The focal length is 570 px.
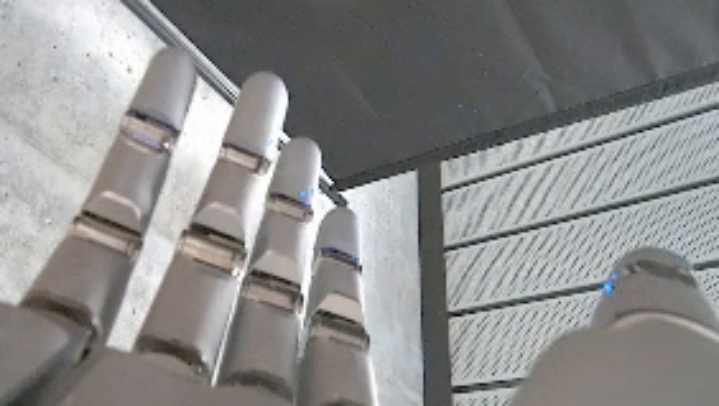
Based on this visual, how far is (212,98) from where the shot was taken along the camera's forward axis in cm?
88.6

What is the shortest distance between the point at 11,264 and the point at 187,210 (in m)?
0.292

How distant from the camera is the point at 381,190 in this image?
153.3 cm

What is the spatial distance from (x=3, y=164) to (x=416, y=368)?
1.115 m

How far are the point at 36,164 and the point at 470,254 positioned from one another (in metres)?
1.202

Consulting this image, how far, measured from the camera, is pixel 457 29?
747 mm

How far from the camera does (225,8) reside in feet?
2.434

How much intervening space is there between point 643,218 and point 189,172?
1.108 m

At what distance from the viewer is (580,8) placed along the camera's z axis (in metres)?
0.712

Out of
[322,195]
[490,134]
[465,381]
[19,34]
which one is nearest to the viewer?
[19,34]

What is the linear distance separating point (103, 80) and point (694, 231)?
1.289m

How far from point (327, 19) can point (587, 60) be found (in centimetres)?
33.5

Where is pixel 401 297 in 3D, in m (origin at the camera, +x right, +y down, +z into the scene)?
(0.104, 0.233, 1.489)

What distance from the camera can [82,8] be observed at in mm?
754

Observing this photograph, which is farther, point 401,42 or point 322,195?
point 322,195

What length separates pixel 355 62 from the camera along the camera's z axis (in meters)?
0.802

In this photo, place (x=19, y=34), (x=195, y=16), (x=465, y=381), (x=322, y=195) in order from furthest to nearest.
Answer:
(x=465, y=381) > (x=322, y=195) > (x=195, y=16) > (x=19, y=34)

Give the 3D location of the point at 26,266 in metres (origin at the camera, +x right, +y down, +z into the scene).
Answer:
(-0.370, 0.065, 0.592)

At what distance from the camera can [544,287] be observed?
1.473 metres

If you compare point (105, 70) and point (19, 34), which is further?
point (105, 70)

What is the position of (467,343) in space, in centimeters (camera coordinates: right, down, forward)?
(27.6, 34.3, 148.8)

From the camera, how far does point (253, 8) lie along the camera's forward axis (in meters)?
0.739

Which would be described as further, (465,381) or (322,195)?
(465,381)
